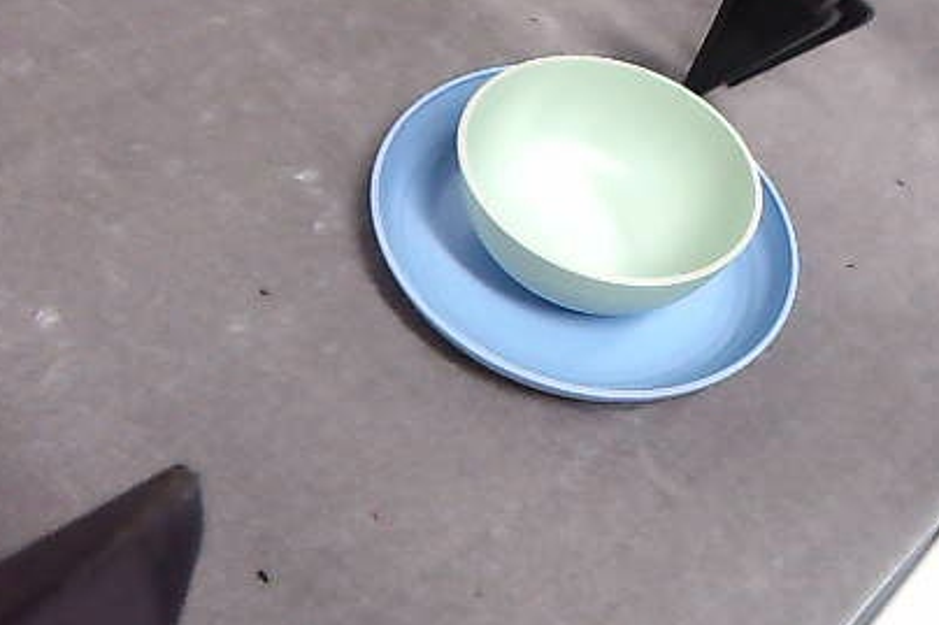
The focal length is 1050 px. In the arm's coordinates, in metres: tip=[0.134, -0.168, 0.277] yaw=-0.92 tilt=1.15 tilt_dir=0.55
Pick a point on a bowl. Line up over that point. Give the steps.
Bowl: at (605, 177)
Going straight down, the gripper lands: below the image
Error right in the image ≈ 0.057 m
Error up in the image ≈ 0.322 m
Image right, in the arm's axes = (cos(yaw), sin(yaw)) = (cos(-0.92), sin(-0.92)) = (0.606, -0.796)
Image up, in the arm's axes = (-sin(yaw), cos(yaw)) = (0.796, 0.606)
Move = error right × image right + error up × image up = 0.057 × (0.606, -0.796) + 0.322 × (0.796, 0.606) = (0.291, 0.150) m
Target = tip + move = (0.134, -0.168) + (0.291, 0.150) = (0.425, -0.018) m
Length of the move = √(0.291² + 0.150²) = 0.327 m
Already lined up (within 0.02 m)? 0.327 ≥ 0.02, so no
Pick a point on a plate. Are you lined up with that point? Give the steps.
Plate: at (533, 340)
Going straight down, the gripper lands: below the image
Error right in the image ≈ 0.026 m
Error up in the image ≈ 0.221 m
Image right, in the arm's axes = (cos(yaw), sin(yaw)) = (cos(-0.92), sin(-0.92)) = (0.606, -0.796)
Image up, in the arm's axes = (-sin(yaw), cos(yaw)) = (0.796, 0.606)
Move = error right × image right + error up × image up = 0.026 × (0.606, -0.796) + 0.221 × (0.796, 0.606) = (0.192, 0.113) m
Target = tip + move = (0.134, -0.168) + (0.192, 0.113) = (0.326, -0.055) m
Length of the move = √(0.192² + 0.113²) = 0.223 m
Lined up (within 0.02 m)? 0.223 ≥ 0.02, so no
